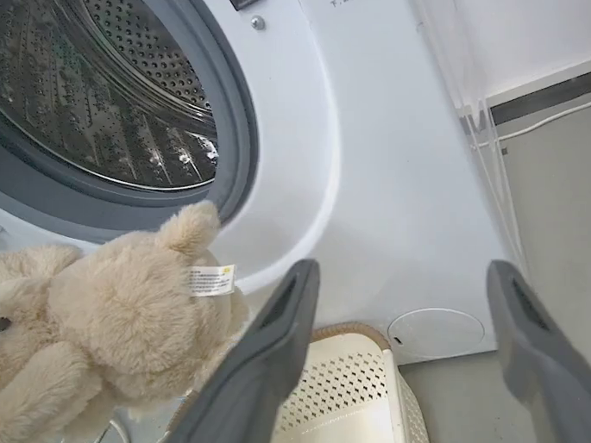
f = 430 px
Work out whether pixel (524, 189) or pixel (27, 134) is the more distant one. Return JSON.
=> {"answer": "pixel (524, 189)"}
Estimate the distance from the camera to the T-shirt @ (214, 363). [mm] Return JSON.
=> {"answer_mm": null}
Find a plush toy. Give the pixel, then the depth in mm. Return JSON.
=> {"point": [98, 320], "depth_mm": 301}
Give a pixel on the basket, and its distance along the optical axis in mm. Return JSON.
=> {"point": [358, 389], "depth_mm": 541}
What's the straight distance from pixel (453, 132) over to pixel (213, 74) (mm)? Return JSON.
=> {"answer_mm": 178}
